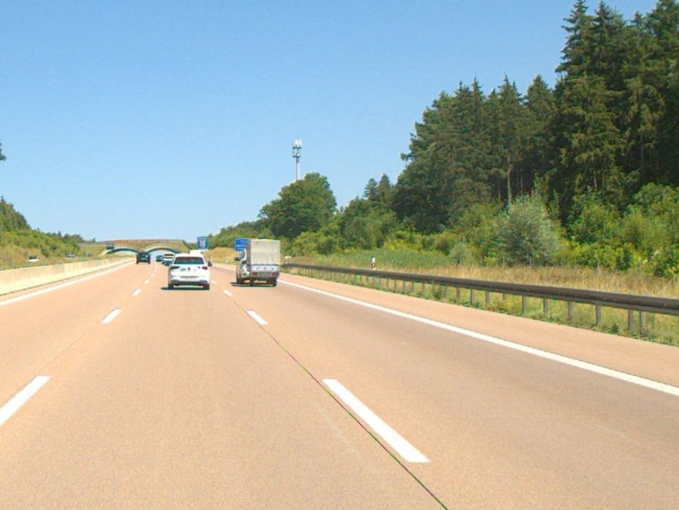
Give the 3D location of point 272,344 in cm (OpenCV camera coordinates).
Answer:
(-112, 143, 2098)

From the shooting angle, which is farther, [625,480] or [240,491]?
[625,480]

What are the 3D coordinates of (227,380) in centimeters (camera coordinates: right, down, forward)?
(-134, 143, 1485)

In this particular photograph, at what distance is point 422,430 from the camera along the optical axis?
1099cm

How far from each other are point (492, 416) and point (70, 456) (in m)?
4.44

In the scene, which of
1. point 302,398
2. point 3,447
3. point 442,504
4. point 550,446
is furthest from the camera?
point 302,398

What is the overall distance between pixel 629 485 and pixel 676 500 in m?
0.36

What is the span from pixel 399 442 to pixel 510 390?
4.28m

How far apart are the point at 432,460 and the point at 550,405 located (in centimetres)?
372

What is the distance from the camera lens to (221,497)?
785 centimetres

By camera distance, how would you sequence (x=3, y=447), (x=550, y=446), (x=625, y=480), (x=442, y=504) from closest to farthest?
(x=442, y=504), (x=625, y=480), (x=3, y=447), (x=550, y=446)

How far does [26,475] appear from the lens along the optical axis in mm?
8460

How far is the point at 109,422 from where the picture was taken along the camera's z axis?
36.7ft

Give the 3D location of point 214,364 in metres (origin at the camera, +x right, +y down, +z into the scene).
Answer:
(-1.72, 1.43, 17.10)

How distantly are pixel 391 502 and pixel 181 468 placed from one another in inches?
71.1

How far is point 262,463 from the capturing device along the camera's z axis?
29.9 feet

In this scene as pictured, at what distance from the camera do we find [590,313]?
29.6 meters

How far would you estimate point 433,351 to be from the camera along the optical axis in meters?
19.9

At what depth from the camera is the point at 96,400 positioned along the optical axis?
1277 centimetres

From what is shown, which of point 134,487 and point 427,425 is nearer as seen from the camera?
point 134,487

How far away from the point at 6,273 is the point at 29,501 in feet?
129

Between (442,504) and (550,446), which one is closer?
(442,504)

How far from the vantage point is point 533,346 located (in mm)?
20710
